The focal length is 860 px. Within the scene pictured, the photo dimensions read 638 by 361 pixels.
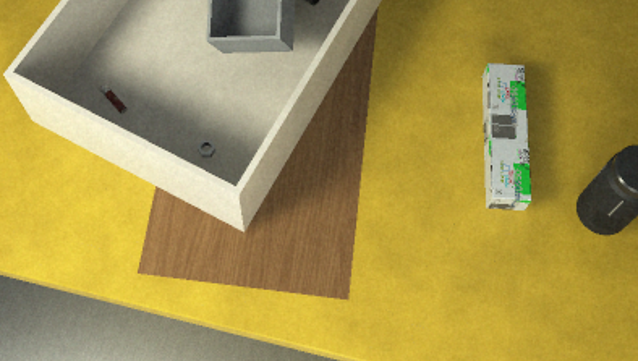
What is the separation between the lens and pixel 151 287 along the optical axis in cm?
97.3

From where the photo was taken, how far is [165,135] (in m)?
1.038

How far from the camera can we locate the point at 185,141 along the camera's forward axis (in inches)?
40.79

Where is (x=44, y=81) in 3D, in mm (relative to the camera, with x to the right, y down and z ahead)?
(-328, -118, 1008)

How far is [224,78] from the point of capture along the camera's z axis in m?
1.070

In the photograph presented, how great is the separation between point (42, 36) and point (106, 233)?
0.779 ft

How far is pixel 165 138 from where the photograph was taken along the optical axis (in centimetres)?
103.7

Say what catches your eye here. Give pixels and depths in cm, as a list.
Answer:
- box (506,138): 101.4 cm
- jar (622,190): 90.1 cm

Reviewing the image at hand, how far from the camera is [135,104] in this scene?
105.3 centimetres

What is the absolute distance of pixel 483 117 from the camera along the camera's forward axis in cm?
106.2

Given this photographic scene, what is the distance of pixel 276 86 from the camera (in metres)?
1.067

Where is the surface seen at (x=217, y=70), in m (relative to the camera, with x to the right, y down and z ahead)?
(-0.129, -0.139, 1.074)
